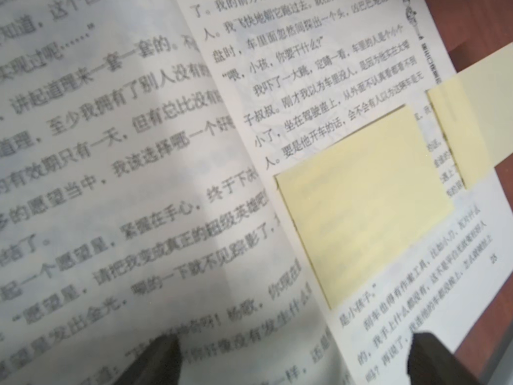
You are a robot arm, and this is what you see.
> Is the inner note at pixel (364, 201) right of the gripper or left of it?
I'd say right.
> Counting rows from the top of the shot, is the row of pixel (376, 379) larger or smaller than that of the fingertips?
The row number is larger for pixel (376, 379).
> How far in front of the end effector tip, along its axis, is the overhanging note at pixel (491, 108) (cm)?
13.6 centimetres from the fingertips.
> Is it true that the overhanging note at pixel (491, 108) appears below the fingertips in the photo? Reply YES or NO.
NO.
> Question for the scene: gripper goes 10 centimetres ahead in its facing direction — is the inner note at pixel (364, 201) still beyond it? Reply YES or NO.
NO
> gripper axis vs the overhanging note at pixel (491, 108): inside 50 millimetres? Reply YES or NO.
NO
